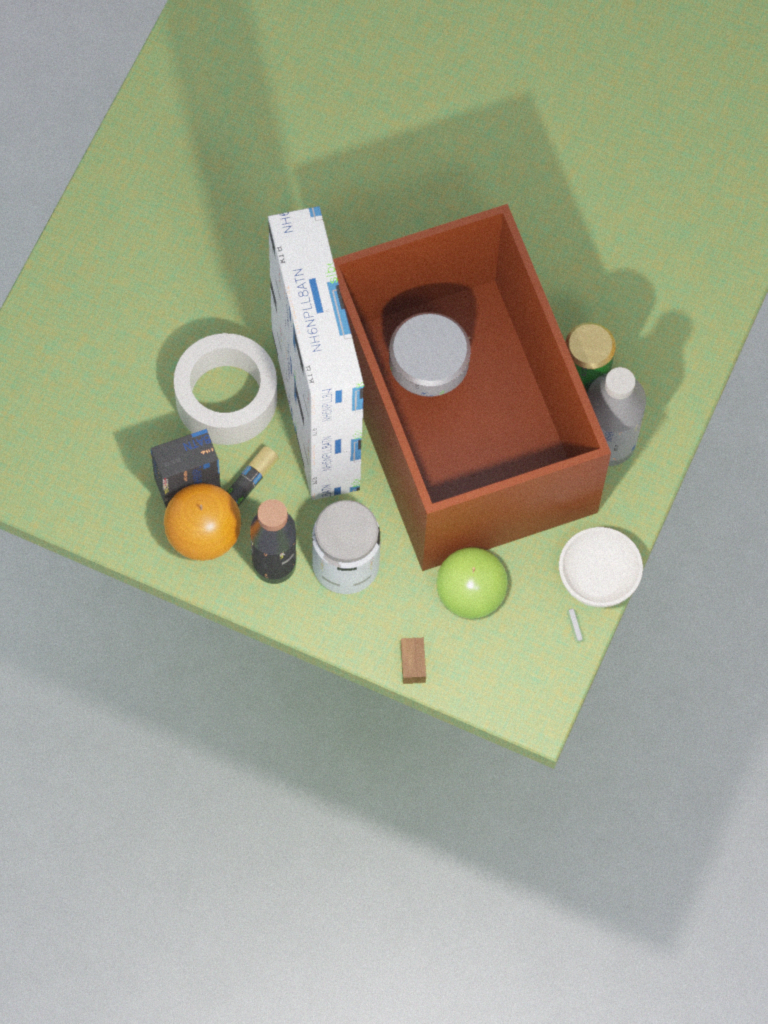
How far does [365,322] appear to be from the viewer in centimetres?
356.0

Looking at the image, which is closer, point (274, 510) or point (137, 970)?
point (274, 510)

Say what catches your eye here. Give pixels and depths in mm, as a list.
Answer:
- bottle [618,411]: 3392 mm

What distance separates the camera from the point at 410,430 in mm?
3515

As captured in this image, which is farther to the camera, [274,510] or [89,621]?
[89,621]

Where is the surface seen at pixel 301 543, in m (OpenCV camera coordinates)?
(-0.088, 0.033, 3.469)

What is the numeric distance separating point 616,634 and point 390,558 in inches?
37.01

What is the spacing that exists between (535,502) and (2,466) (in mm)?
577

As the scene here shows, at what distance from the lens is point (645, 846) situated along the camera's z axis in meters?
4.24

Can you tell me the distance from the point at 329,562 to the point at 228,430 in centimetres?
20.4

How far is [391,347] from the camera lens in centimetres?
342.3

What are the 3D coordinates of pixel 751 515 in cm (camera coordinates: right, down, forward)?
(49.7, 0.5, 441.3)

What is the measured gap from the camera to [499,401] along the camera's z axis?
353.0 centimetres

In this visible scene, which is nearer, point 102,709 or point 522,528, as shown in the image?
point 522,528

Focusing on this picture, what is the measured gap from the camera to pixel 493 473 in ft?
11.48

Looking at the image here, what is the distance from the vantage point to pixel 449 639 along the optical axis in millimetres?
3434

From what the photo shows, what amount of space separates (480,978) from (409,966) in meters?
0.09

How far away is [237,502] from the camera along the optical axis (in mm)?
3467
